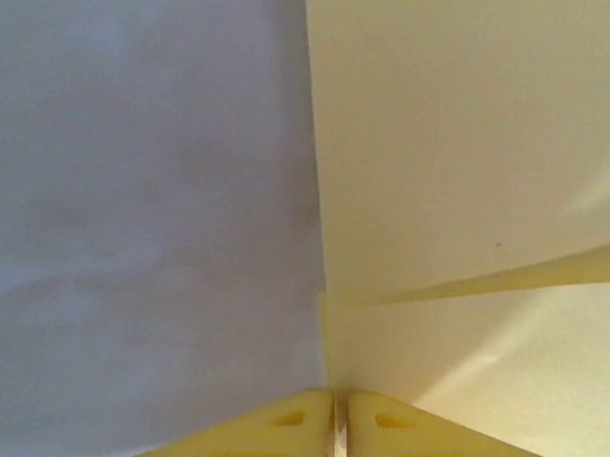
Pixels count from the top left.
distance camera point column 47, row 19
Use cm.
roughly 7.6 centimetres
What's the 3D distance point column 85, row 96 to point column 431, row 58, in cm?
roughly 4.9 centimetres
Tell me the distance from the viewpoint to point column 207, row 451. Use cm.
roughly 7.2 centimetres
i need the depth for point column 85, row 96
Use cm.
roughly 7.9 centimetres
